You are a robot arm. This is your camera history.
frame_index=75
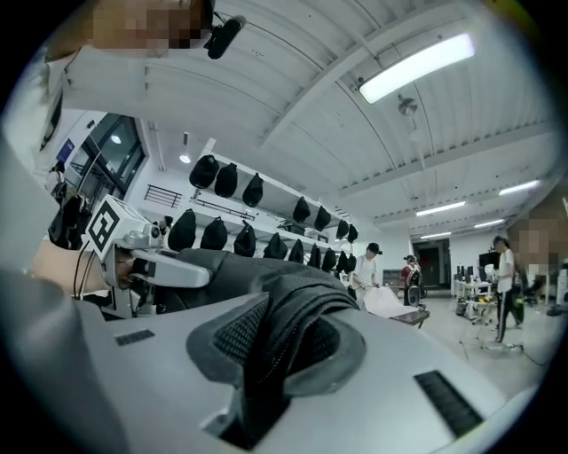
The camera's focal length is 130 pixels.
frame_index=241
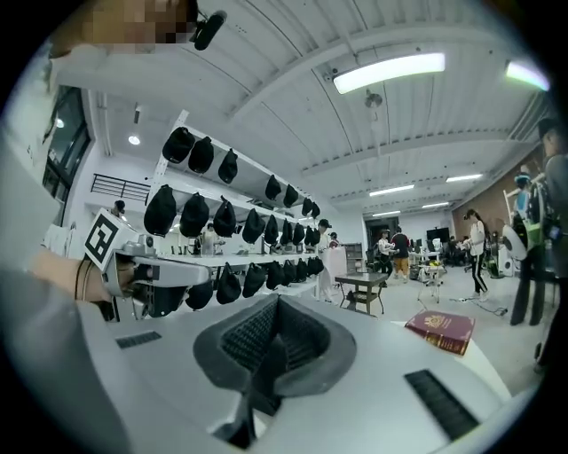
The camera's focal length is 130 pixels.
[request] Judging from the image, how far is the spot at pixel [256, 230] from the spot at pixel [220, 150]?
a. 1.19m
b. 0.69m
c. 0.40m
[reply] b
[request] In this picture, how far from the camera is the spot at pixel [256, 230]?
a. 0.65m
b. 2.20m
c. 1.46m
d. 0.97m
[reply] d
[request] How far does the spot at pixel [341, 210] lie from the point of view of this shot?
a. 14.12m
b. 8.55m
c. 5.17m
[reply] c
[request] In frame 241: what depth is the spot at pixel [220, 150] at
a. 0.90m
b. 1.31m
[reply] a
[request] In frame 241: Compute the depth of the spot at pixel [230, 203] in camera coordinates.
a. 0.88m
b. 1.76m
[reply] a
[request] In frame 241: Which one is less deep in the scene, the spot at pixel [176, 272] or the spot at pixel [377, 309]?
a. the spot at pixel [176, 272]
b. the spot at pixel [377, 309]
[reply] a
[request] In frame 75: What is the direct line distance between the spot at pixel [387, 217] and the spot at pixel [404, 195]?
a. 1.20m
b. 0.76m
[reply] a
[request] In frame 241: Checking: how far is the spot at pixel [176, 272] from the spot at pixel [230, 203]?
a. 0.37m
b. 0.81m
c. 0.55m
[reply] b
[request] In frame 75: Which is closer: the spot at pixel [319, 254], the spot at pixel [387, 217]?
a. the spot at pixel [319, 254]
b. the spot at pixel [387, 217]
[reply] a
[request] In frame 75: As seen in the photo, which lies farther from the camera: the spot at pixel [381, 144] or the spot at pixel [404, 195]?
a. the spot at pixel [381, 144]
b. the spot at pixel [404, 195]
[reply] b
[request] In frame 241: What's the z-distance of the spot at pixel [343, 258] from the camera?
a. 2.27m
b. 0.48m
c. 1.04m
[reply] a
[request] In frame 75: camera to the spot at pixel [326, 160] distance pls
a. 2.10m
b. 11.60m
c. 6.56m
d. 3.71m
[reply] a
